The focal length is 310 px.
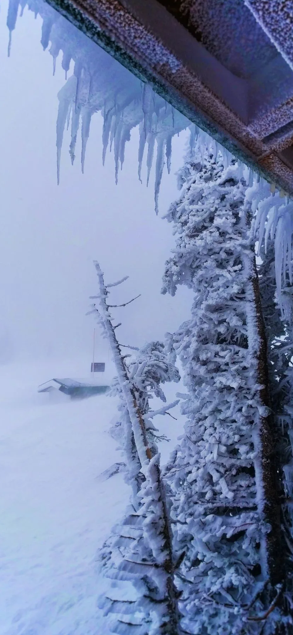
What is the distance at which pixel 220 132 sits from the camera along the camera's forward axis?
55.3 inches

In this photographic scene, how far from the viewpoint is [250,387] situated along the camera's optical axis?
6439mm

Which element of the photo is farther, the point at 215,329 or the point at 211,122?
the point at 215,329

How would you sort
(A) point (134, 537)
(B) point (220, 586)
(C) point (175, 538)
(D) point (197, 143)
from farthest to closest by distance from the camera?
(C) point (175, 538), (B) point (220, 586), (A) point (134, 537), (D) point (197, 143)

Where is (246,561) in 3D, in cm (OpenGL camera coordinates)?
(192, -467, -590)

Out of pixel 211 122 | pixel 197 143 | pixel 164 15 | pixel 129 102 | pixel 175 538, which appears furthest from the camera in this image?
pixel 175 538

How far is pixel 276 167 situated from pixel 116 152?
160 cm

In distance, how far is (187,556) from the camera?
6571mm

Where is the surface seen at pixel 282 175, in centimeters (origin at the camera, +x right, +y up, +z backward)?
(78, 81, -177)

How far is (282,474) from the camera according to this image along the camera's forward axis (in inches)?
260

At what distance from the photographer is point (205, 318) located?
23.2ft

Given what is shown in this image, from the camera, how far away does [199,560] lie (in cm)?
648

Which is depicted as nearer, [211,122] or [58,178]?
[211,122]

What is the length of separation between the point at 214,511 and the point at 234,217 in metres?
6.65

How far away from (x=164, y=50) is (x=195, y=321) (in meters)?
6.40

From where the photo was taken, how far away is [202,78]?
3.82 ft

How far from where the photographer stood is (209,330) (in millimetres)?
7121

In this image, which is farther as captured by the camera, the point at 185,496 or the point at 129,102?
the point at 185,496

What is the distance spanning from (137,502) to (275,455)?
350cm

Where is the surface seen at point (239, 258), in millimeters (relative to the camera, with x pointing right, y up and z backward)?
(2240, 1402, -7404)

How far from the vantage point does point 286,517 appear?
644cm

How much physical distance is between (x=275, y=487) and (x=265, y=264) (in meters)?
5.08

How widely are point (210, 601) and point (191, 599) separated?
1.08ft
